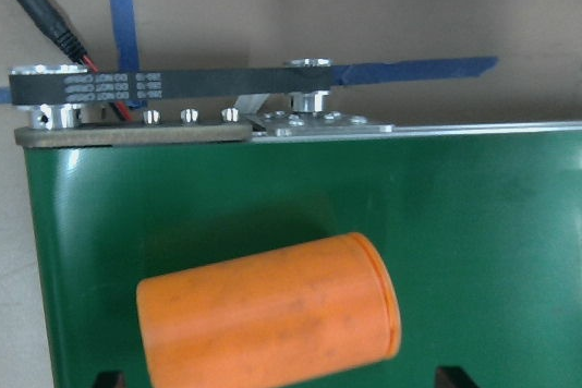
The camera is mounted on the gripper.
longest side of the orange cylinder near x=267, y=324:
8.3 cm
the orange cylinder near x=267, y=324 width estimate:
4.4 cm
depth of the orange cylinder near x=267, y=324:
16.0 cm
